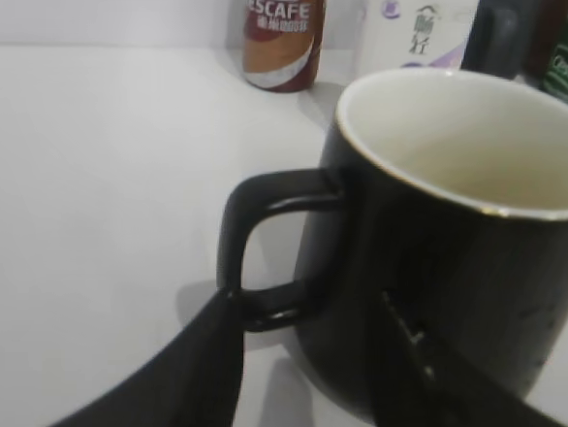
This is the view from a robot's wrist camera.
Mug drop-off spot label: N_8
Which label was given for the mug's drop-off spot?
Label N_8
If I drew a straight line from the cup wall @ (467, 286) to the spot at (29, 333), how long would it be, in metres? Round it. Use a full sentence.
Going straight from the cup wall @ (467, 286) to the spot at (29, 333) covers 0.14 m.
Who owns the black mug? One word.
Unknown
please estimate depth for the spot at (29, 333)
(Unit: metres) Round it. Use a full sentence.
The spot at (29, 333) has a depth from the camera of 0.17 m.
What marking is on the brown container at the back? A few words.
White Nescafe lettering with Chinese characters
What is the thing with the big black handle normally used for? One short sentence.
It's normally used for drinking hot drinks such as coffee or tea.
